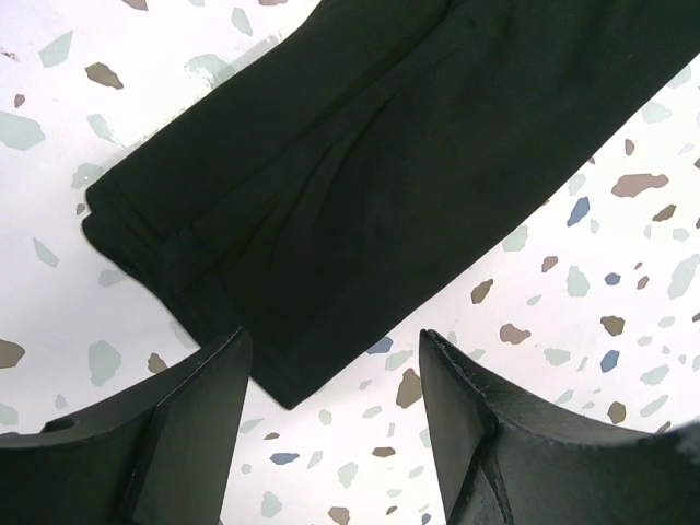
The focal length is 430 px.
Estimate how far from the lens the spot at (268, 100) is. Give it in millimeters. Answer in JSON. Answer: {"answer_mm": 166}
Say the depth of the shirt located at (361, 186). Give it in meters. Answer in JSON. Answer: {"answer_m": 0.184}
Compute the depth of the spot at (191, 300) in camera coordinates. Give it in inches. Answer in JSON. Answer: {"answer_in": 7.5}
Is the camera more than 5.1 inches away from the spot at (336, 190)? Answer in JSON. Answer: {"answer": true}
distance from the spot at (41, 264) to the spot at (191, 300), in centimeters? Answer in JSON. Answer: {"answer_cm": 6.1}
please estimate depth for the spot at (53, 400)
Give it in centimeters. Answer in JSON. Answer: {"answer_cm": 20.0}
